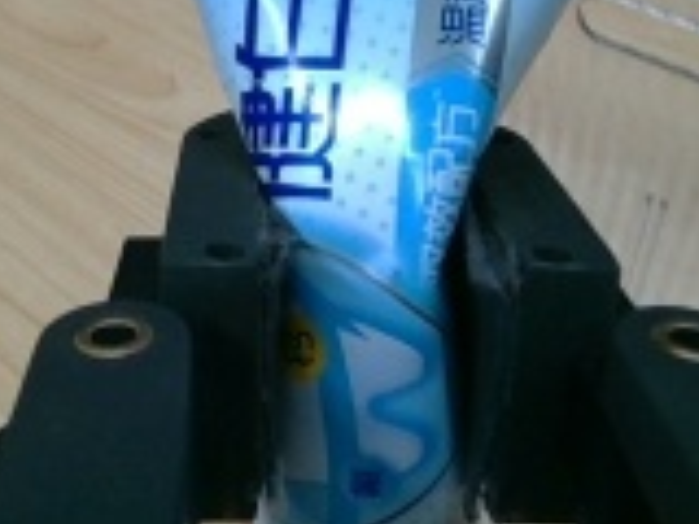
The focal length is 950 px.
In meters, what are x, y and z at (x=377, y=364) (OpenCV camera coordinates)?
(0.002, 0.009, 0.087)

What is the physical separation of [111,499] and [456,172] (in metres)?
0.043

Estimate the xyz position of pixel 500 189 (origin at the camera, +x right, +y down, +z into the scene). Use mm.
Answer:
(14, -7, 90)

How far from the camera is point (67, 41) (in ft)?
1.178

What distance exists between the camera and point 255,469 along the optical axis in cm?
8.3

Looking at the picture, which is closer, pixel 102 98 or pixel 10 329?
pixel 10 329

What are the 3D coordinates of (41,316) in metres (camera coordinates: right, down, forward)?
(-0.099, 0.017, 0.301)

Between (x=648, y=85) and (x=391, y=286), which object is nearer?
(x=391, y=286)

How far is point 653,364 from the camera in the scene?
0.073 meters

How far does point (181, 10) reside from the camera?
36.0cm

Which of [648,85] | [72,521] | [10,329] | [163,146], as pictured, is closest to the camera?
[72,521]

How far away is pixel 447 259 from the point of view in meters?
0.089

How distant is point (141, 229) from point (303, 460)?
233 mm

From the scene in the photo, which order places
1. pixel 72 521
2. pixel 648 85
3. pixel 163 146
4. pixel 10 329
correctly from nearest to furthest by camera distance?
pixel 72 521 < pixel 648 85 < pixel 10 329 < pixel 163 146

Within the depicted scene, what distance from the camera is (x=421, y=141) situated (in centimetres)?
8.4

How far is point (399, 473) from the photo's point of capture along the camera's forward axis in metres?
0.091

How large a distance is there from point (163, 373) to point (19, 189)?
0.917 feet

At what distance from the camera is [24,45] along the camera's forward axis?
36.1 cm

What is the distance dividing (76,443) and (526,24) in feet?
0.170

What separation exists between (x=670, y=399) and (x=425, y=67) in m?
0.034

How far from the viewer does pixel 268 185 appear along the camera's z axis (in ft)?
0.282

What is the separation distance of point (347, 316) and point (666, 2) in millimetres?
139

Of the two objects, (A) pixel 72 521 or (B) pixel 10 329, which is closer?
(A) pixel 72 521
